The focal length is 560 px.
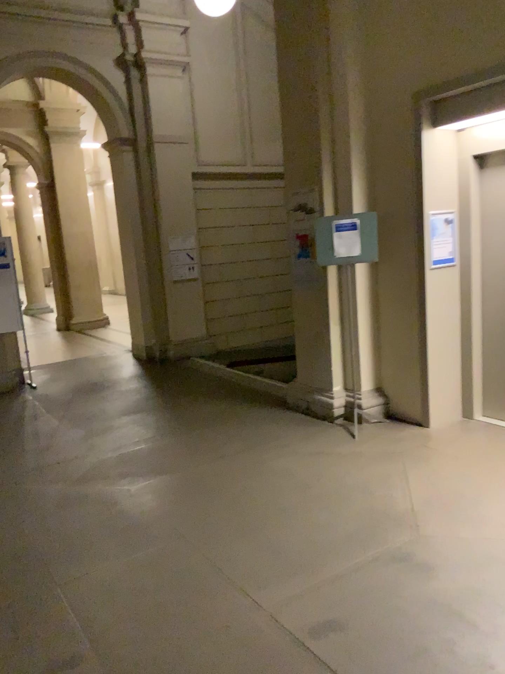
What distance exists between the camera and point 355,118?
4.72m

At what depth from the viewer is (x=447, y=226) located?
4.57 m

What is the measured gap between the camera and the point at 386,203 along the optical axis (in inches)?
187

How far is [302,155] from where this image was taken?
16.3ft

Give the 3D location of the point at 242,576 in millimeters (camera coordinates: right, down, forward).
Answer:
(-47, 1235, 2793)

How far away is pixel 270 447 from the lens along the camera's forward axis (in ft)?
14.8

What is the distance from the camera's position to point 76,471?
4.27 m

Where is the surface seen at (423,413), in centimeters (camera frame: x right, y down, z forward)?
(145, 71, 471)

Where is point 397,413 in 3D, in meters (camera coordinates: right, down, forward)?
(1.30, 0.74, 4.96)

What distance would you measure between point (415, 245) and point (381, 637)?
3.06 metres

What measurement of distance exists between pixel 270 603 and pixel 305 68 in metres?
4.11

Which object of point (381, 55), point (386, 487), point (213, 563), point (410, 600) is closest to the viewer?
point (410, 600)

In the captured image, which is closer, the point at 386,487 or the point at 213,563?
the point at 213,563

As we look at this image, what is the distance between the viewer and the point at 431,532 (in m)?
3.05

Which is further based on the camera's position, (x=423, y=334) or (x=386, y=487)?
(x=423, y=334)

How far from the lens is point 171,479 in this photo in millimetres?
4023

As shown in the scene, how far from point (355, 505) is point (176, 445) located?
5.96ft

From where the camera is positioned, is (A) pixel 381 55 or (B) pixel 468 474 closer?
(B) pixel 468 474

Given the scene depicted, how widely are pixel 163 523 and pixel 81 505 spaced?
67 cm

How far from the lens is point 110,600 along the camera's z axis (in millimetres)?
2686

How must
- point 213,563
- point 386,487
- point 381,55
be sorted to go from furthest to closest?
point 381,55, point 386,487, point 213,563

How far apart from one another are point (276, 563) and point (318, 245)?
283 centimetres

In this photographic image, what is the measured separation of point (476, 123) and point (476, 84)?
430mm
